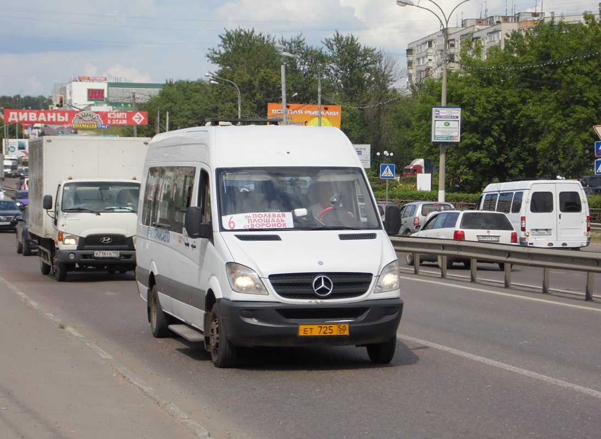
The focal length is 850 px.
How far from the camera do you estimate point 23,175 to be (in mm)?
72250

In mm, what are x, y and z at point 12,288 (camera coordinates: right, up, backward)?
(-5273, -1269, -15609)

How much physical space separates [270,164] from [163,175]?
7.11ft

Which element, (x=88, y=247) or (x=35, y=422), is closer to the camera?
(x=35, y=422)

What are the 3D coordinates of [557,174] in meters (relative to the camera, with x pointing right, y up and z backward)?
(18.94, 3.33, -62.75)

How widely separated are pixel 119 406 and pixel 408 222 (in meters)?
26.1

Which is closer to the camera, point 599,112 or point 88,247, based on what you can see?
point 88,247

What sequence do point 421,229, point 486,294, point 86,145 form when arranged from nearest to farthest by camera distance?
point 486,294 < point 86,145 < point 421,229

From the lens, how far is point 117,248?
17.2 metres

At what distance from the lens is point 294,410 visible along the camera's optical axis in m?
6.39

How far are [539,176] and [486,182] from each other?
382 cm

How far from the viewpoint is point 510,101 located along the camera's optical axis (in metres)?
59.9

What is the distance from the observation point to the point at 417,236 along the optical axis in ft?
70.4

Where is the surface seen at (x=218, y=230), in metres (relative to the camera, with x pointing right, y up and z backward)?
(-0.77, -0.11, -8.01)

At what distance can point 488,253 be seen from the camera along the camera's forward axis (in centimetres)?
1712

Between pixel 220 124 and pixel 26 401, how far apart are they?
16.1 feet

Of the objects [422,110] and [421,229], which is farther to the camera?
[422,110]

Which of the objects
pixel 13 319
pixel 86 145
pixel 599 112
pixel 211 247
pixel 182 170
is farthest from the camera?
pixel 599 112

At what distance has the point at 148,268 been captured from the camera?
10.5m

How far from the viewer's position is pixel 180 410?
6.24 meters

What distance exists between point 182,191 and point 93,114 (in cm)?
6850

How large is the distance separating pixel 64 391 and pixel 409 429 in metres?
2.83

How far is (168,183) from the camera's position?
9.95 meters
